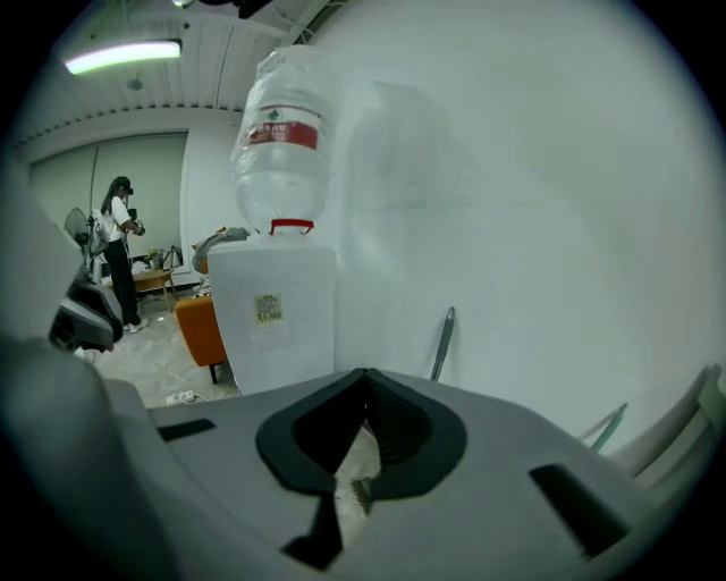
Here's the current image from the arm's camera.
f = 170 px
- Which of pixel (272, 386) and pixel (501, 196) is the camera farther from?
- Pixel (272, 386).
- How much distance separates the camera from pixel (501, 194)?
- 243mm.
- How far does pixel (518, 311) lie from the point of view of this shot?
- 255mm.
